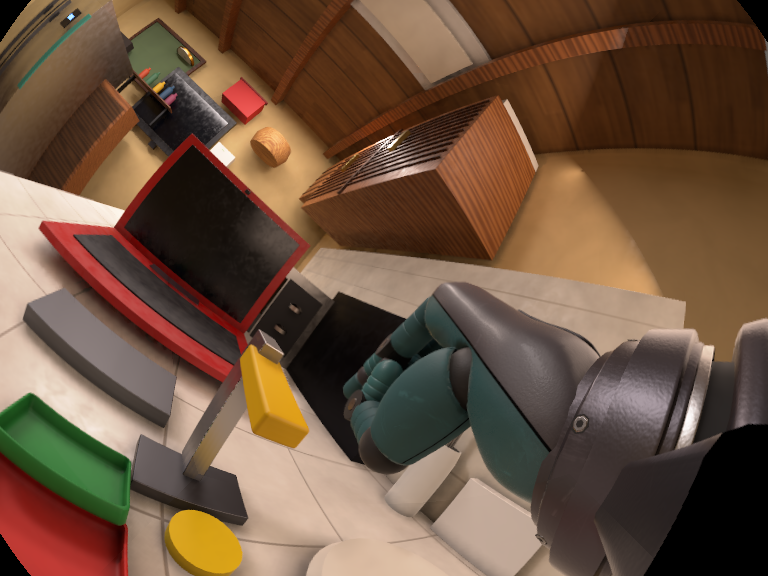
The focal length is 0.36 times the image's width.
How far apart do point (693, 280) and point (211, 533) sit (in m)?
1.41

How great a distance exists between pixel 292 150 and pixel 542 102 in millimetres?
2742

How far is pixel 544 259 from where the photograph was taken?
1.11 metres

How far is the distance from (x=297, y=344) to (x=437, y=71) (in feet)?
6.29

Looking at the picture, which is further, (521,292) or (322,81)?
(322,81)

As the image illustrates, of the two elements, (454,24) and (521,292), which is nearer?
(521,292)

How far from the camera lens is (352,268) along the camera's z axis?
1792 millimetres

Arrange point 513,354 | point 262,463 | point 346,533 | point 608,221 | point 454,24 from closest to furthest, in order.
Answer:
point 513,354, point 346,533, point 262,463, point 608,221, point 454,24

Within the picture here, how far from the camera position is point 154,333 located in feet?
1.45

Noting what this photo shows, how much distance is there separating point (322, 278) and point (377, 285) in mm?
689

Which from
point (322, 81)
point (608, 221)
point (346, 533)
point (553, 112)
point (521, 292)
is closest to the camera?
point (346, 533)

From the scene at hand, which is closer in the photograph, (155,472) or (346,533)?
(155,472)

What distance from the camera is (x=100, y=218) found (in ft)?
2.41

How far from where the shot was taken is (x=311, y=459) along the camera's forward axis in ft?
1.89

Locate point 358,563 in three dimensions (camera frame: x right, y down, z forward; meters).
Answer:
(-0.033, 0.353, 0.224)

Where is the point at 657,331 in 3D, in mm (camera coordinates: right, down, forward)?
(60, 10, 38)

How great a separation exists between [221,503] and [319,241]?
10.767 feet

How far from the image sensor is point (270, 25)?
1621 millimetres

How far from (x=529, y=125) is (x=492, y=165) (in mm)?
711

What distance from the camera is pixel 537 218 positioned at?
4.187 ft

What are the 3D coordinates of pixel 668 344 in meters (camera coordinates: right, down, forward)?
(0.054, 0.011, 0.031)

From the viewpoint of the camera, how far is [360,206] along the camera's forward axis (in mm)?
1681

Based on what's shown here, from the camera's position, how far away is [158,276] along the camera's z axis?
733mm
